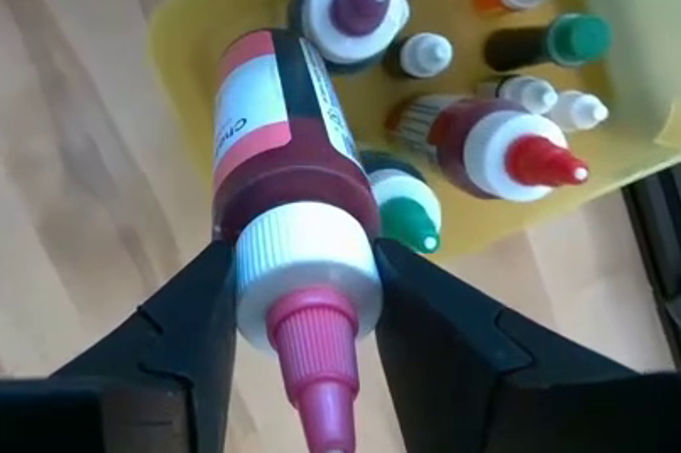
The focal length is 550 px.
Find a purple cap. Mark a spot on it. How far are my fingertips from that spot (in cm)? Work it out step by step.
Where the fingertips would meet: at (314, 272), depth ≈ 10.9 cm
Purple cap: at (360, 0), depth ≈ 14.5 cm
Ahead = object depth - fingertip depth = 14.5 - 10.9 = 3.6 cm
Right of the fingertips ≈ 1.6 cm
Down from the fingertips ≈ -6.6 cm
Total distance = sqrt(ahead^2 + right^2 + down^2) = sqrt(3.6^2 + 1.6^2 + (-6.6)^2) = 7.7 cm
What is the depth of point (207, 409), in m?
0.07
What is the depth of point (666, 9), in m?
0.20
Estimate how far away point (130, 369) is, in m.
0.06
